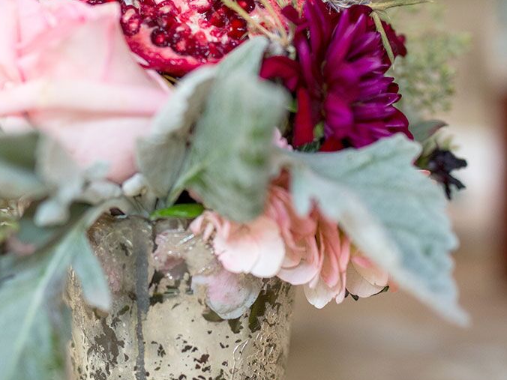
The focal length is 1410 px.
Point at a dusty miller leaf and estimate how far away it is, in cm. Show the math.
Position in the image: (385, 213)
Edges: (280, 151), (466, 316)
Size in the image = √((466 - 280)² + (316 - 151)²) = 249 px
Actual size ≈ 7.6 cm
Depth = focal length · actual size / size in the image = 1410 · 7.6 / 249 = 43.0 cm
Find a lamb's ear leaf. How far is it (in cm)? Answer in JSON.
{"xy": [6, 377], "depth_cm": 42.8}
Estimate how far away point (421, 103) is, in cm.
60.1
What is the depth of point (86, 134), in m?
0.440
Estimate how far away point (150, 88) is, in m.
0.446
